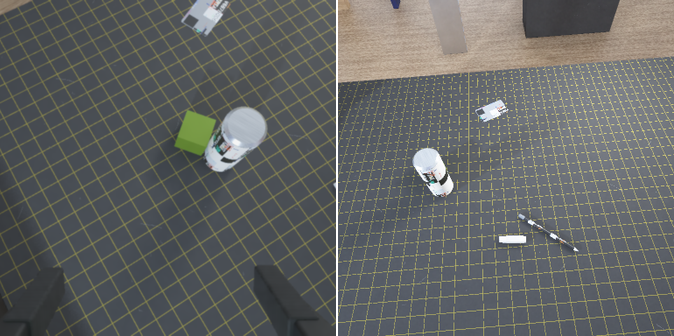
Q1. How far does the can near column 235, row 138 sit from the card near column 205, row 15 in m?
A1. distance from the card near column 205, row 15 to the can near column 235, row 138 is roughly 0.312 metres

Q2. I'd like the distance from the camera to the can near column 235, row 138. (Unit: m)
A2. The distance between the lens and the can near column 235, row 138 is 0.370 metres.

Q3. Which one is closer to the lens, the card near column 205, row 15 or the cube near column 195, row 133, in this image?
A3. In this photo, of the card near column 205, row 15 and the cube near column 195, row 133, the one closer to the camera is the cube.

